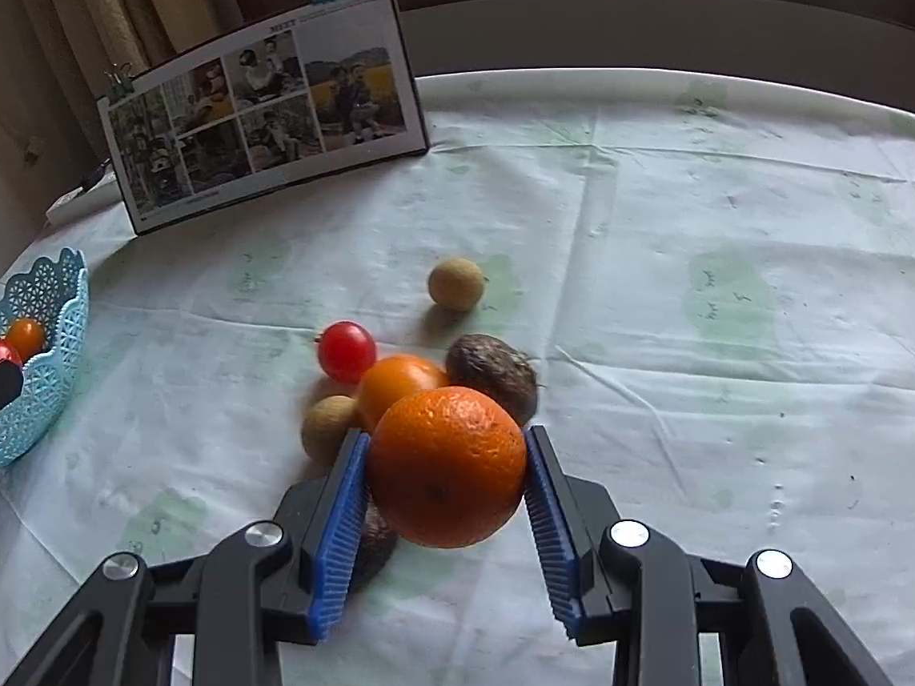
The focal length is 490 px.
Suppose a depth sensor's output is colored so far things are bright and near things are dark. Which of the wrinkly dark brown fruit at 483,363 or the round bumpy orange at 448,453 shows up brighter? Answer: The wrinkly dark brown fruit.
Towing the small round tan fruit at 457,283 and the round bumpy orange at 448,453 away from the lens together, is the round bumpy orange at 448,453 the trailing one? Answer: Yes.
